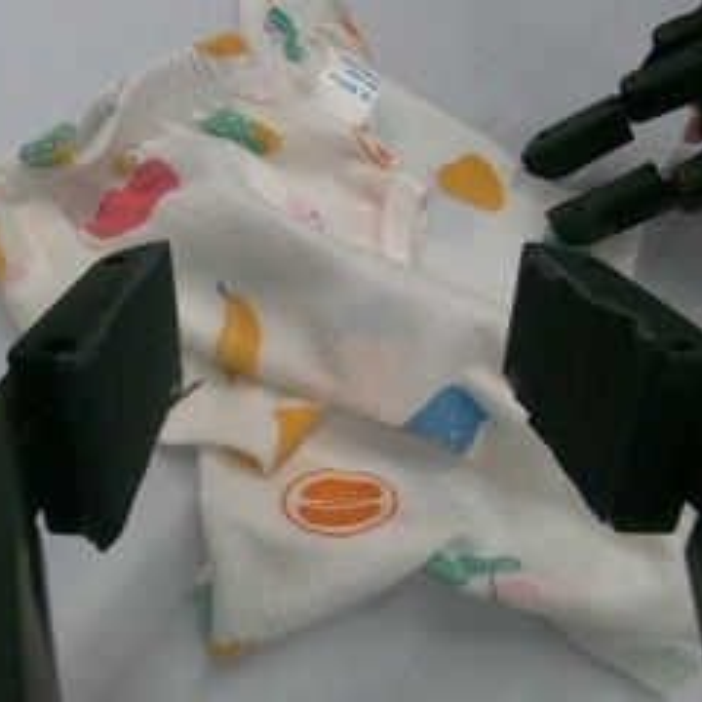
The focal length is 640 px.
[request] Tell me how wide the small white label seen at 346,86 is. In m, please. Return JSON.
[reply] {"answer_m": 0.020}
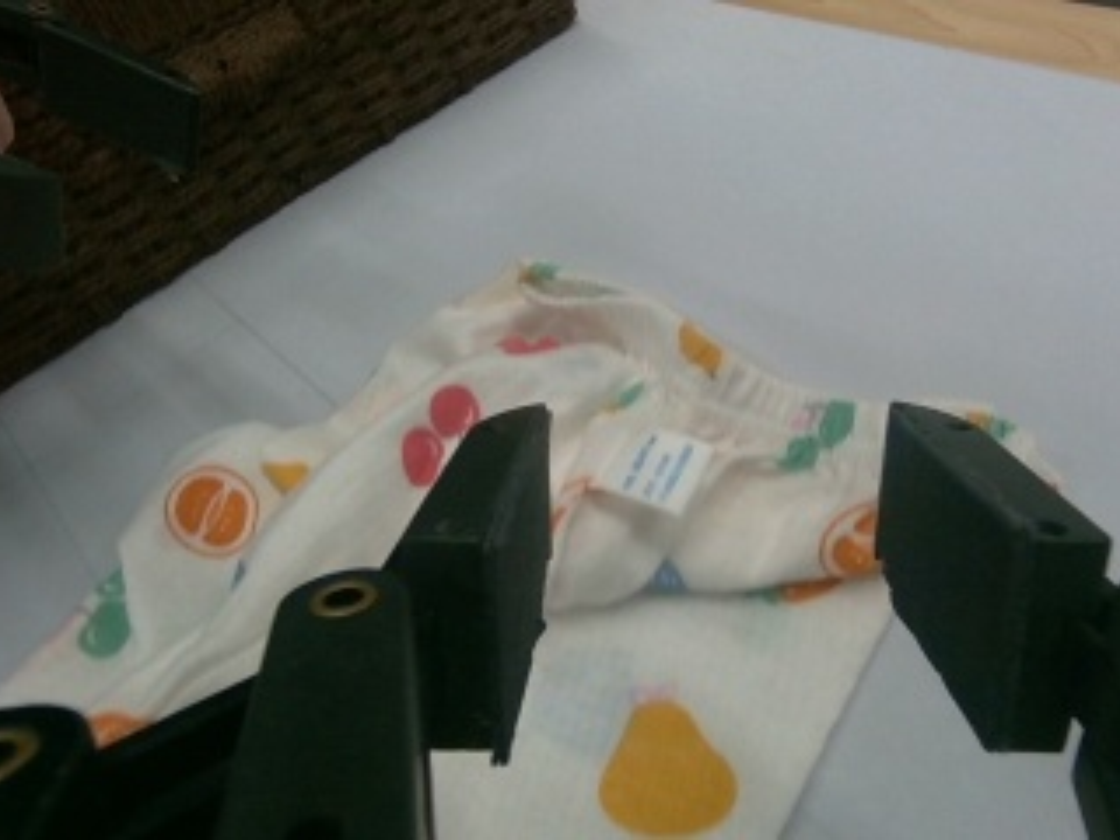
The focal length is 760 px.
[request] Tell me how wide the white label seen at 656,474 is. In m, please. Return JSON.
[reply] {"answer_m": 0.022}
